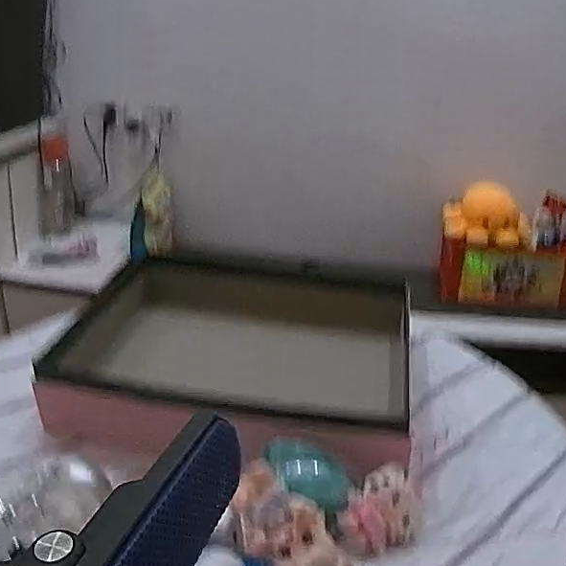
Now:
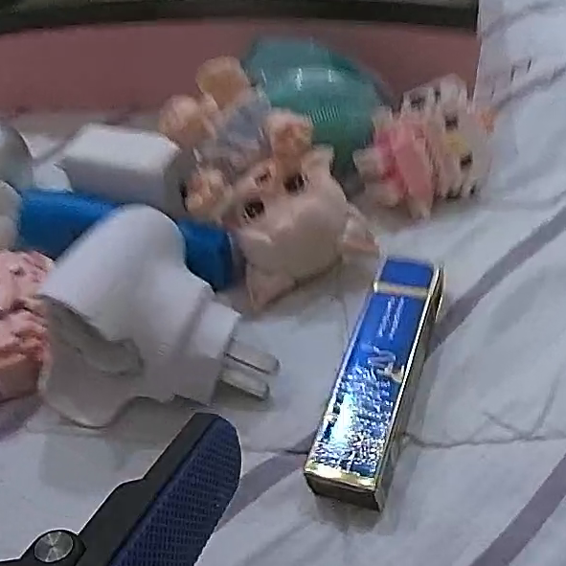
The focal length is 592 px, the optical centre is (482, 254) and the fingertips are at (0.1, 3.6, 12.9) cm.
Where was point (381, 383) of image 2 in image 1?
out of view
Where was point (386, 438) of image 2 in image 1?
out of view
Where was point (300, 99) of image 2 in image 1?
[301, 480]
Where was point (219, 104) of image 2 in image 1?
[258, 491]
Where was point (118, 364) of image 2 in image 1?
out of view
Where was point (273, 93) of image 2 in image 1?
[286, 480]
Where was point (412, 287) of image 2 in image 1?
out of view
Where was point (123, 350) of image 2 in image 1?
out of view
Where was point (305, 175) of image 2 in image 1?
[313, 534]
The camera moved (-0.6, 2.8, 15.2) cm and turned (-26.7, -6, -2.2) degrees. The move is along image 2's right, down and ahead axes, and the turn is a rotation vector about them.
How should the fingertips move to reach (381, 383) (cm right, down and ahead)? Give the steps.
In image 1: out of view, so can't triangulate
Depth by eye ≈ 15.7 cm
Right of the camera = (x - centre x) · depth / focal length = (381 - 482) · 15.7 / 592 = -2.7 cm
Down from the camera = (y - centre y) · depth / focal length = (383 - 254) · 15.7 / 592 = 3.4 cm
Offset = (right, down, depth) - fingertips = (-2.7, 3.4, 15.7) - (0.1, 3.6, 12.9) = (-2.8, -0.2, 2.8) cm
Between the fingers? no
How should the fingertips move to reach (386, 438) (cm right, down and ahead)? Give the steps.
In image 1: out of view, so can't triangulate
Depth by eye ≈ 14.7 cm
Right of the camera ≈ -2.5 cm
Down from the camera ≈ 4.8 cm
Offset = (right, down, depth) - fingertips = (-2.5, 4.8, 14.7) - (0.1, 3.6, 12.9) = (-2.6, 1.2, 1.8) cm
Between the fingers? maybe
